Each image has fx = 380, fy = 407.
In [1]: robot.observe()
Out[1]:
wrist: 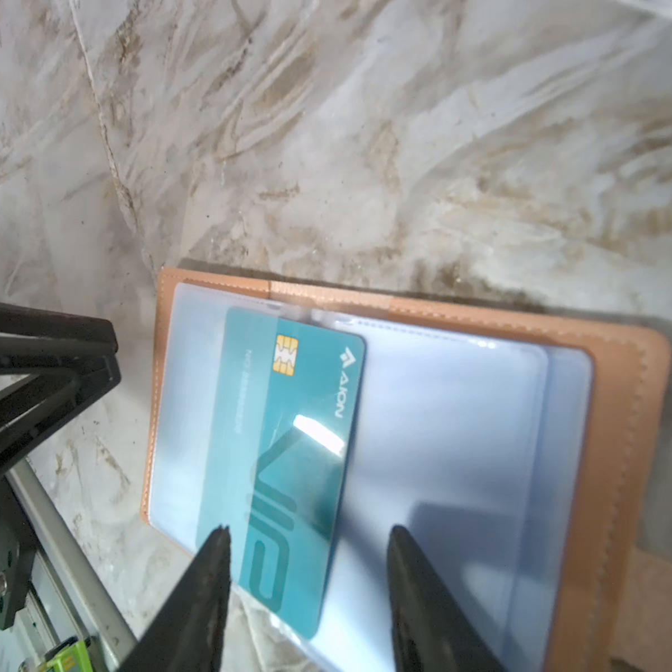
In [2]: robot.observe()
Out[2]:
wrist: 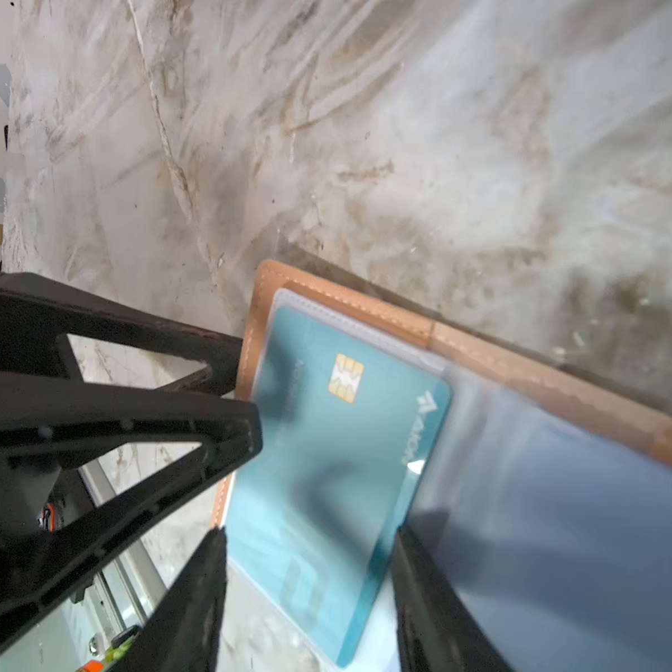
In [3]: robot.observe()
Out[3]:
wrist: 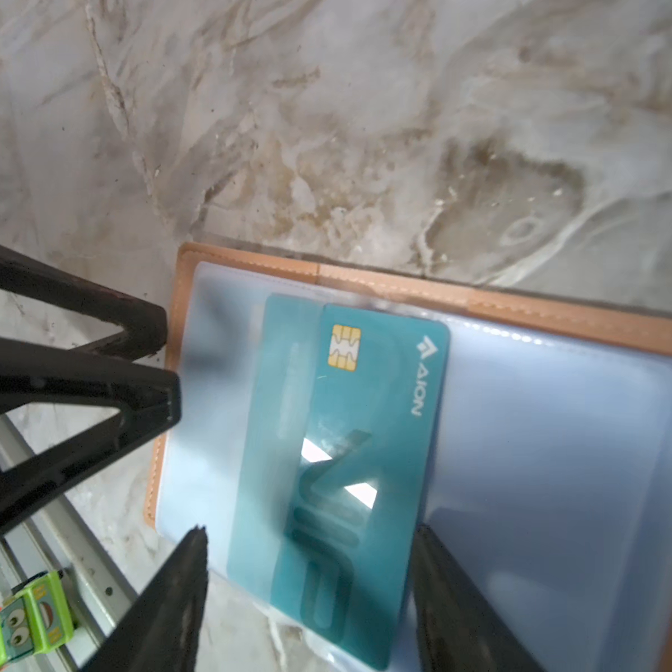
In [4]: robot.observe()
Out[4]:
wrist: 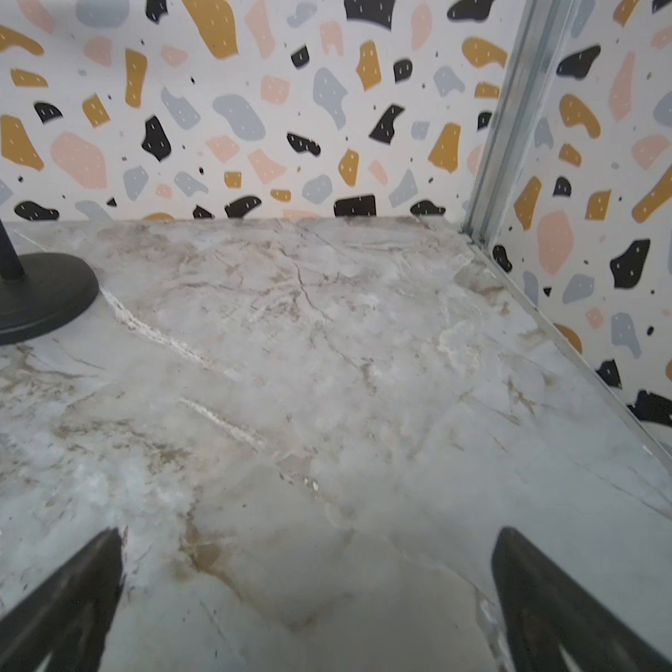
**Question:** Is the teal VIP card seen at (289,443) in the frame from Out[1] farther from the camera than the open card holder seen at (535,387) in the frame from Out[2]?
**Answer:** yes

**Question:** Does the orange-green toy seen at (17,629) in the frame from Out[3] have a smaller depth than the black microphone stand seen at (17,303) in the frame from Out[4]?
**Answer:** yes

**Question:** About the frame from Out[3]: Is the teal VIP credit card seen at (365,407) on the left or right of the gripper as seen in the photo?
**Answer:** right

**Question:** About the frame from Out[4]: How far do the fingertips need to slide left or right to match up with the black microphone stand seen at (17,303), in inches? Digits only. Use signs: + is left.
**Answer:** +9.0

